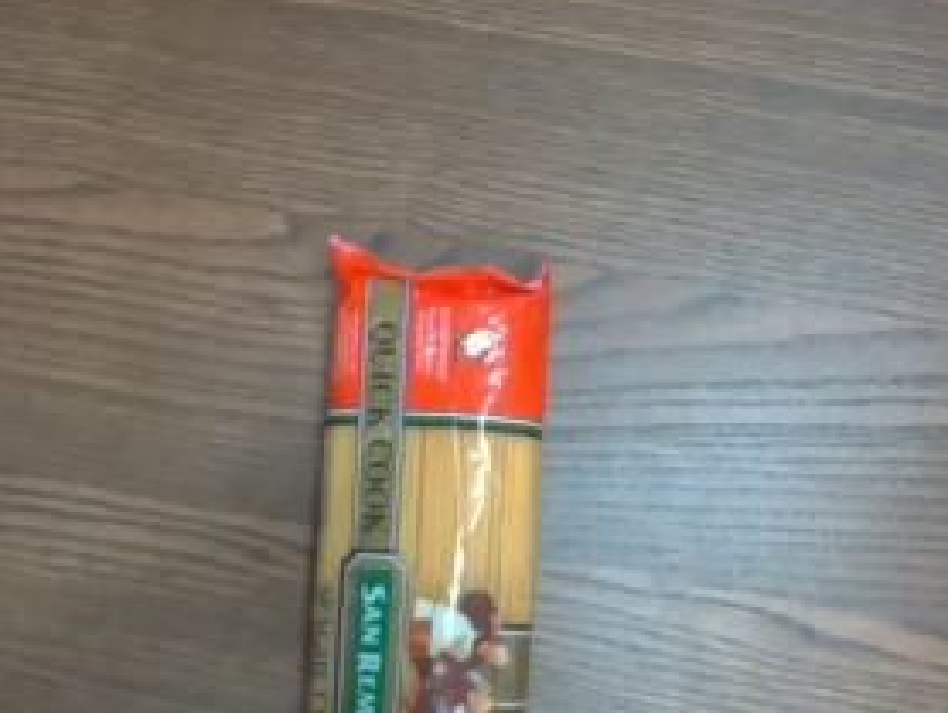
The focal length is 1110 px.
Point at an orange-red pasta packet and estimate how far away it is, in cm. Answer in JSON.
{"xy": [438, 370], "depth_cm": 41.7}
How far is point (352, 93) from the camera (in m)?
0.453
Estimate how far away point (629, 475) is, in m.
0.448
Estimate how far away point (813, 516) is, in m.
0.448
